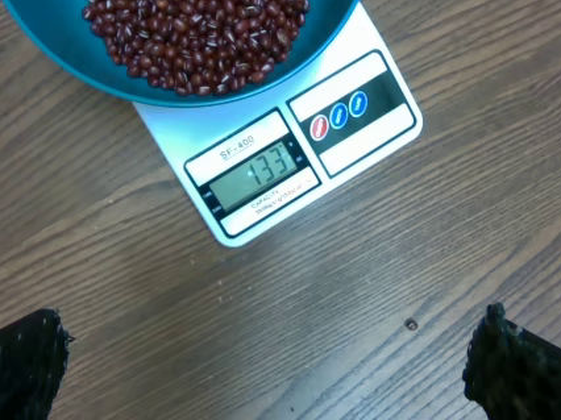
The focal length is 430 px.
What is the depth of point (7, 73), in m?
0.273
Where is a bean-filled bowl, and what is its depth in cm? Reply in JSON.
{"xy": [185, 25], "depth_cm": 21.9}
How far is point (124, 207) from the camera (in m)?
0.276
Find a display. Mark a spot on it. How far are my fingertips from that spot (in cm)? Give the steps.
Where the fingertips would meet: at (271, 335), depth ≈ 9.5 cm
Display: at (271, 165), depth ≈ 26.5 cm
Ahead = object depth − fingertip depth = 26.5 − 9.5 = 17.0 cm
Right of the fingertips ≈ -0.2 cm
Down from the fingertips ≈ -4.6 cm
Total distance = √(ahead² + right² + down²) = √(17.0² + (-0.2)² + (-4.6)²) = 17.6 cm
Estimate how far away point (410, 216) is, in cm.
28.9
